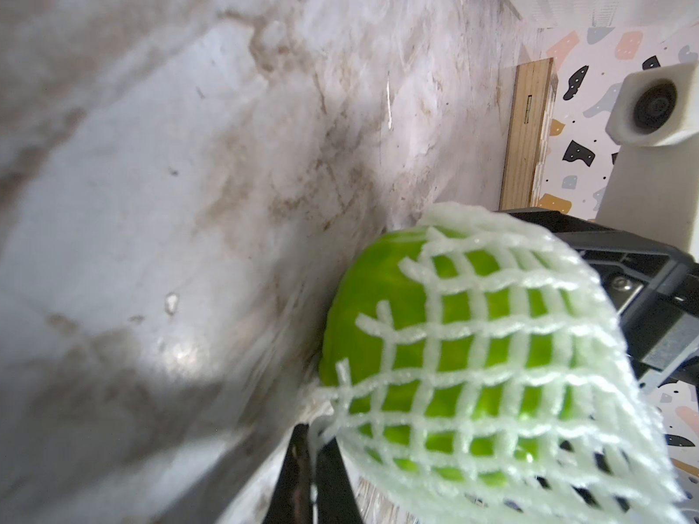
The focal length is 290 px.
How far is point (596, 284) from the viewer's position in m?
0.081

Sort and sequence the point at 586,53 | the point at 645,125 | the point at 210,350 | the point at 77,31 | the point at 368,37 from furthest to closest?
the point at 586,53 > the point at 645,125 > the point at 368,37 > the point at 210,350 > the point at 77,31

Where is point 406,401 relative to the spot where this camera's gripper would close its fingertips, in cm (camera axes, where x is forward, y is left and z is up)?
(-1.9, -2.4, 2.1)

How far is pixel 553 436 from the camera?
73 millimetres

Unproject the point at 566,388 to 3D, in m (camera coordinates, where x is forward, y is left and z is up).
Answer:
(0.074, -0.051, -0.028)

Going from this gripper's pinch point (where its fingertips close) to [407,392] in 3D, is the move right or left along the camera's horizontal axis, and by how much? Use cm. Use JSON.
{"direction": "right", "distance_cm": 2.5}

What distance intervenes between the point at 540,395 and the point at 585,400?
1.1 centimetres

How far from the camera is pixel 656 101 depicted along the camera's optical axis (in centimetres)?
16.2

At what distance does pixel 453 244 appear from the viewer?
0.083m

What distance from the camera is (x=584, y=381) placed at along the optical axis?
0.241 feet

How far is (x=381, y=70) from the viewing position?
117 mm

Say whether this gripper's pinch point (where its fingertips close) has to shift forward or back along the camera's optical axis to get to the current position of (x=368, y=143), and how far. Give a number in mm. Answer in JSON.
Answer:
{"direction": "forward", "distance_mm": 23}

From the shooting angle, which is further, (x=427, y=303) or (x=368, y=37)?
(x=368, y=37)

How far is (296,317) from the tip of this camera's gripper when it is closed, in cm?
3.7

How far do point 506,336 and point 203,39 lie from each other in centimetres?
8.9

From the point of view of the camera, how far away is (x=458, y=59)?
185 millimetres

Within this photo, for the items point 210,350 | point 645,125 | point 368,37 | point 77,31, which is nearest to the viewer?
point 77,31

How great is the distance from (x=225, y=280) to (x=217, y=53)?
46 mm

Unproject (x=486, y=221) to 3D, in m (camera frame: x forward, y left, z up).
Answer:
(0.091, -0.039, 0.011)

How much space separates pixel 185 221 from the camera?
5.9 centimetres

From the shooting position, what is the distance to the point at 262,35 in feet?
0.230

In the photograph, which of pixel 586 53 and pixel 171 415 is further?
pixel 586 53

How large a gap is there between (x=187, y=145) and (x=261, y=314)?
0.044 m

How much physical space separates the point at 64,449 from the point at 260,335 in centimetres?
4.5

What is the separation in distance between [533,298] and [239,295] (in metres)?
0.072

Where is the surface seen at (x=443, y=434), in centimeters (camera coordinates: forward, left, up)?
(7.2, -2.2, -3.9)

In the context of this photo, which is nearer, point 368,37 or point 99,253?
point 99,253
